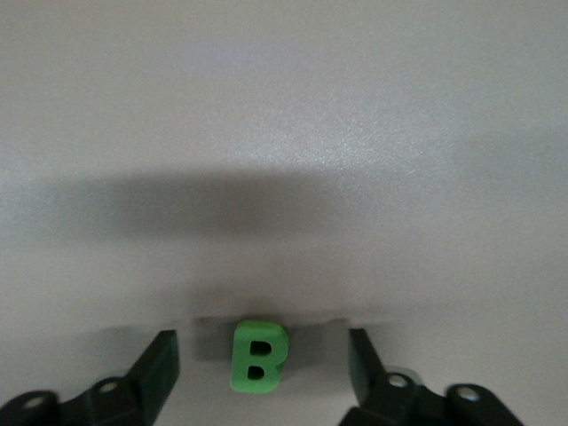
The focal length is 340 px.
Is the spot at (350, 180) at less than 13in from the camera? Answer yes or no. yes
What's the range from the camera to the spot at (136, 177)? approx. 15.1cm
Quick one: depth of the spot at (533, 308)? approx. 15.9cm
